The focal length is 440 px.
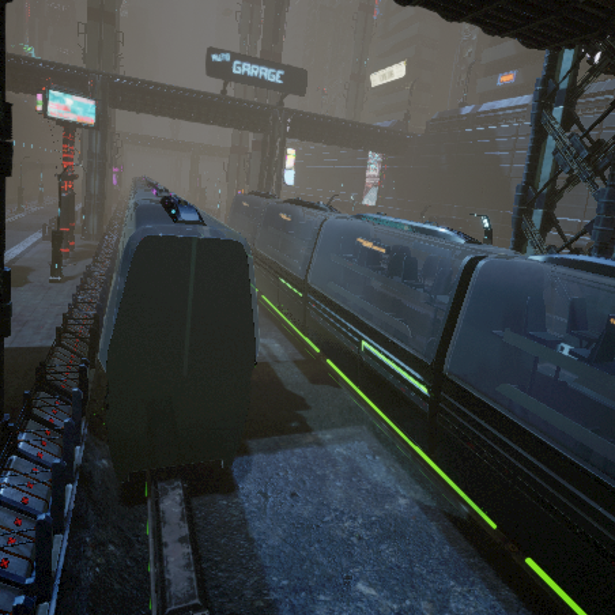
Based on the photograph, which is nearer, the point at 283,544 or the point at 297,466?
the point at 283,544

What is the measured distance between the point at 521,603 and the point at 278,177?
33.5 meters

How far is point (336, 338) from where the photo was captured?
14.8m

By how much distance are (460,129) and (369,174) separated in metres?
13.6

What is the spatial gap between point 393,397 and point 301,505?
3.47 m

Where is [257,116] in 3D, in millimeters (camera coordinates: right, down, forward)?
(-4095, -15918, 34643)

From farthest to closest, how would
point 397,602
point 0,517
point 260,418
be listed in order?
point 260,418 → point 397,602 → point 0,517

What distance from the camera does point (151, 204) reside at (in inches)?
586

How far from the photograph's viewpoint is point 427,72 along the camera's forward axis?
194 ft

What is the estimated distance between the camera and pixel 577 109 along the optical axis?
24.6 m

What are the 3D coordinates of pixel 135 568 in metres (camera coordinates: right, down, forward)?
(-2.97, 4.45, 8.27)

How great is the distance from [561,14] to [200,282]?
9.30m

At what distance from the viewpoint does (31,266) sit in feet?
78.8

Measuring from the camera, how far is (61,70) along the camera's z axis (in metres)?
30.2

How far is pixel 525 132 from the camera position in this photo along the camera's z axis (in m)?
27.5

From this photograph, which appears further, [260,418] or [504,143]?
[504,143]

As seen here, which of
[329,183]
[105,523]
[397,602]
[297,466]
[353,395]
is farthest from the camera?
[329,183]

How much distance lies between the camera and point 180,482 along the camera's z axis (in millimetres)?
9496

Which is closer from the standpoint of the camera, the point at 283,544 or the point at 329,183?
the point at 283,544

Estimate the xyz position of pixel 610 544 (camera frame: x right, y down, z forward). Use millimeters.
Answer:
(4335, 3345, 6474)

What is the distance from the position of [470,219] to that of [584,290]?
2365cm

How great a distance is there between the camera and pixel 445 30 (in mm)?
58081

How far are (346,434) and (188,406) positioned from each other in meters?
5.73
